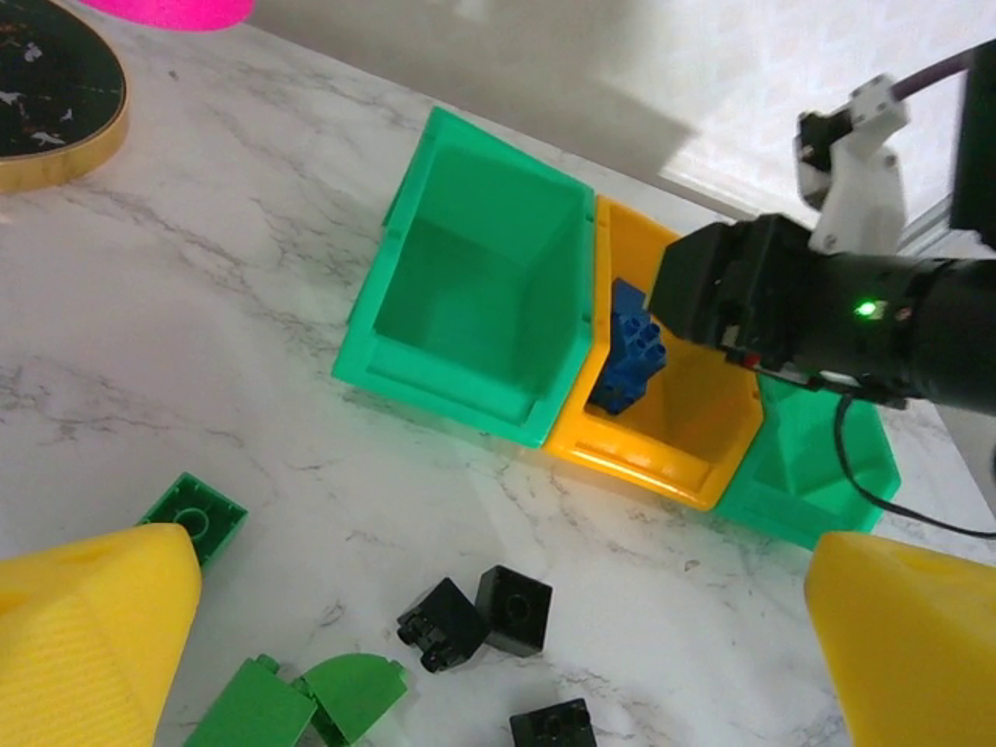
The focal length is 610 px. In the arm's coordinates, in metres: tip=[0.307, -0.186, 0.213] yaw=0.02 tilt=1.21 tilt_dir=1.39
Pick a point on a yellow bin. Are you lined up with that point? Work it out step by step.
Yellow bin: at (673, 459)
Spot straight below the gripper: (278, 704)
Error right in the image ≈ 0.194 m
Error up in the image ≈ 0.141 m
Image right, in the arm's axes = (cos(yaw), sin(yaw)) = (cos(0.02), sin(0.02)) = (1.000, 0.020)
Image up, in the arm's axes = (-sin(yaw), cos(yaw)) = (-0.020, 1.000)
Move = error right × image right + error up × image up = 0.194 × (1.000, 0.020) + 0.141 × (-0.020, 1.000) = (0.191, 0.145) m
Goal = tip + move = (0.307, -0.186) + (0.191, 0.145) = (0.498, -0.041) m
Length of the move = √(0.191² + 0.145²) = 0.240 m
Lined up (within 0.02 m)? 0.240 ≥ 0.02, so no
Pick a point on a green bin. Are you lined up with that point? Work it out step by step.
Green bin: at (472, 315)
Spot straight below the gripper: (278, 704)
Error right in the image ≈ 0.078 m
Error up in the image ≈ 0.239 m
Image right, in the arm's axes = (cos(yaw), sin(yaw)) = (cos(0.02), sin(0.02)) = (1.000, 0.020)
Image up, in the arm's axes = (-sin(yaw), cos(yaw)) = (-0.020, 1.000)
Move = error right × image right + error up × image up = 0.078 × (1.000, 0.020) + 0.239 × (-0.020, 1.000) = (0.073, 0.241) m
Goal = tip + move = (0.307, -0.186) + (0.073, 0.241) = (0.380, 0.055) m
Length of the move = √(0.073² + 0.241²) = 0.252 m
Lined up (within 0.02 m)? 0.252 ≥ 0.02, so no
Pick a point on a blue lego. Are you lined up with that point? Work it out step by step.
Blue lego: at (638, 354)
Spot straight below the gripper: (278, 704)
Error right in the image ≈ 0.168 m
Error up in the image ≈ 0.203 m
Image right, in the arm's axes = (cos(yaw), sin(yaw)) = (cos(0.02), sin(0.02)) = (1.000, 0.020)
Image up, in the arm's axes = (-sin(yaw), cos(yaw)) = (-0.020, 1.000)
Move = error right × image right + error up × image up = 0.168 × (1.000, 0.020) + 0.203 × (-0.020, 1.000) = (0.164, 0.206) m
Goal = tip + move = (0.307, -0.186) + (0.164, 0.206) = (0.471, 0.020) m
Length of the move = √(0.164² + 0.206²) = 0.263 m
Lined up (within 0.02 m)? 0.263 ≥ 0.02, so no
